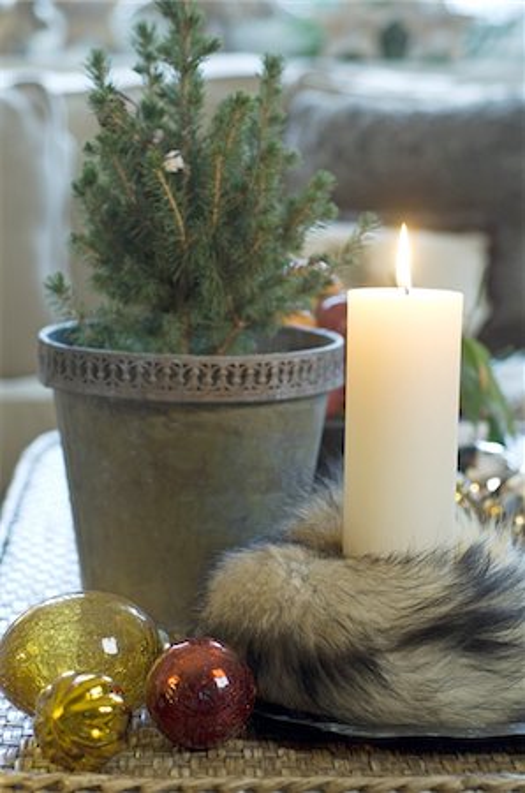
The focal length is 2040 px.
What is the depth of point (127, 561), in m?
1.315
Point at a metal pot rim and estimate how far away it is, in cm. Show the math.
Location: (198, 372)
Edge pixels: (39, 369), (342, 369)
Size in pixels = 342 − 39 = 303 px
Real size ≈ 18.9 cm
Distance = focal length × real size / size in pixels = 2040 × 18.9 / 303 = 127.2 cm
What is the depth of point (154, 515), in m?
1.299
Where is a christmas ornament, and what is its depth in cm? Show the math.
Location: (199, 693)
Edge pixels: (196, 748), (205, 638)
Size in pixels = √((205 − 196)² + (748 − 638)²) = 110 px
Real size ≈ 5.8 cm
Distance = focal length × real size / size in pixels = 2040 × 5.8 / 110 = 107.6 cm
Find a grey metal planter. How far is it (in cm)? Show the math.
Location: (184, 457)
Edge pixels: (78, 538), (339, 337)
Size in pixels = √((339 − 78)² + (538 − 337)²) = 329 px
Real size ≈ 20.9 cm
Distance = focal length × real size / size in pixels = 2040 × 20.9 / 329 = 129.6 cm
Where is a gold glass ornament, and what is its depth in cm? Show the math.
Location: (81, 721)
Edge pixels: (69, 769), (92, 675)
Size in pixels = √((92 − 69)² + (769 − 675)²) = 97 px
Real size ≈ 5.0 cm
Distance = focal length × real size / size in pixels = 2040 × 5.0 / 97 = 105.2 cm
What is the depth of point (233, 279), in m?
1.315
